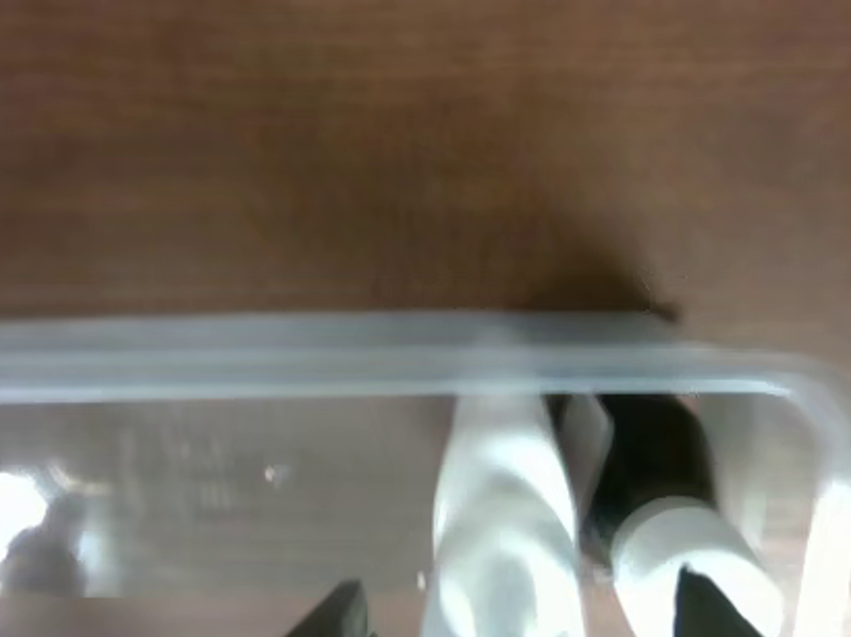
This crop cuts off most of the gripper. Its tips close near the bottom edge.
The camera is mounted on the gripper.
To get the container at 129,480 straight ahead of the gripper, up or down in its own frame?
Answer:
Down.
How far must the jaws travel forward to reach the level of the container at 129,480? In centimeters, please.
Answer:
14cm.
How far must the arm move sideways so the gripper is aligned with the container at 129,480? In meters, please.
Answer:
0.14m left.
